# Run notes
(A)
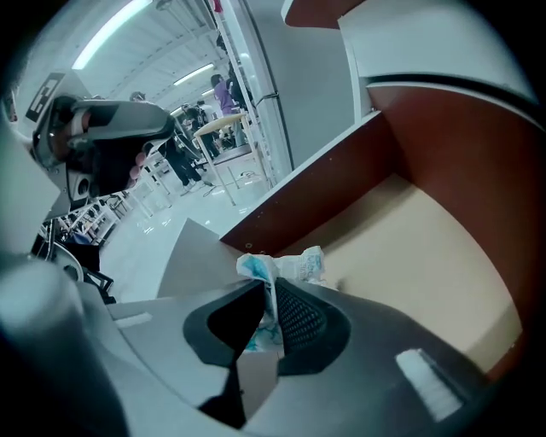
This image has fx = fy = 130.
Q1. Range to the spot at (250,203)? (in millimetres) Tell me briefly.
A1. 1186mm.

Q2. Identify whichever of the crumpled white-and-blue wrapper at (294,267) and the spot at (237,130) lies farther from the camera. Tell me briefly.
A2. The spot at (237,130), I'd say.

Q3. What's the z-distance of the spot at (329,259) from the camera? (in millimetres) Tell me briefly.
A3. About 162mm.

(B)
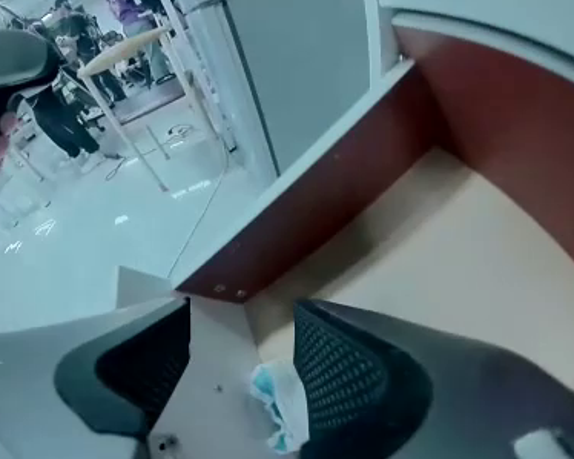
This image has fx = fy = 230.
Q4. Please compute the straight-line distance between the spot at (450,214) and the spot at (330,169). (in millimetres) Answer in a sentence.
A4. The distance is about 115mm.

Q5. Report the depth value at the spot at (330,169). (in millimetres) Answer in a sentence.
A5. It's about 173mm away.

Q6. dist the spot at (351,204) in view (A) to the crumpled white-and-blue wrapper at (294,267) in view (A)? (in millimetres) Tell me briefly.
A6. Roughly 138mm in a straight line.

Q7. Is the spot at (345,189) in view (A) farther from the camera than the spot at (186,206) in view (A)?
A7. No

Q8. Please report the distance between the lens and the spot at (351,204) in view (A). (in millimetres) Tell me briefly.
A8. About 181mm from the camera.

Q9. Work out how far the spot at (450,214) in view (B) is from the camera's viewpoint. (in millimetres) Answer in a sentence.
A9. The spot at (450,214) in view (B) sits about 188mm away.

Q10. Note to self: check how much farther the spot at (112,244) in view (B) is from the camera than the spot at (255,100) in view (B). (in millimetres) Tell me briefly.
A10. Something like 499mm.

